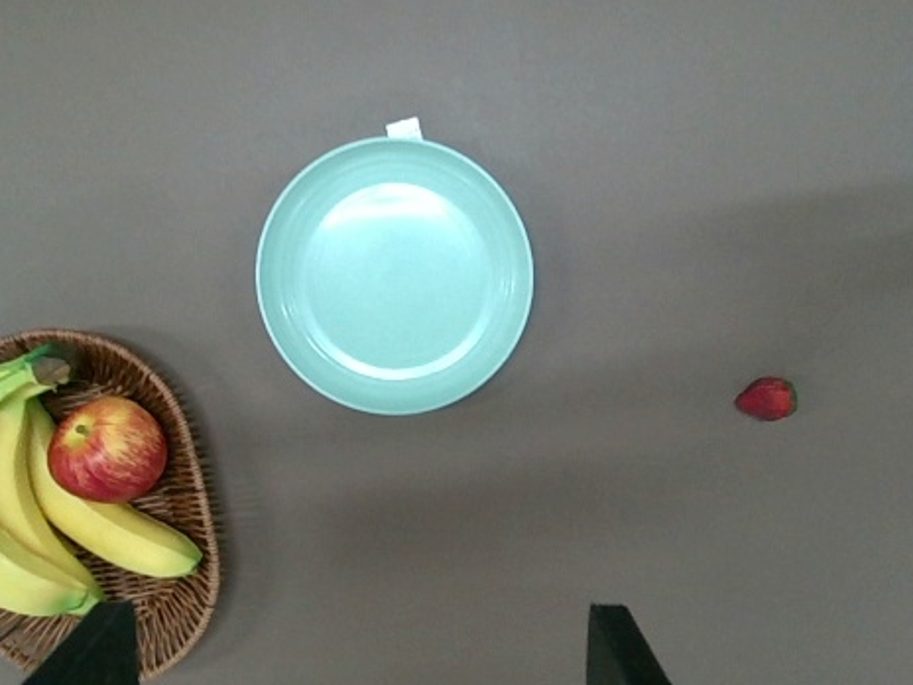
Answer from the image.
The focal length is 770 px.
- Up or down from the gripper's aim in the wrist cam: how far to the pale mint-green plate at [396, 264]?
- 76 mm up
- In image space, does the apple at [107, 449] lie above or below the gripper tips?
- above
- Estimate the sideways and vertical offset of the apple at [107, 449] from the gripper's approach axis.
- 200 mm to the left, 50 mm down
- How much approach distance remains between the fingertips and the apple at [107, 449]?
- 353 mm
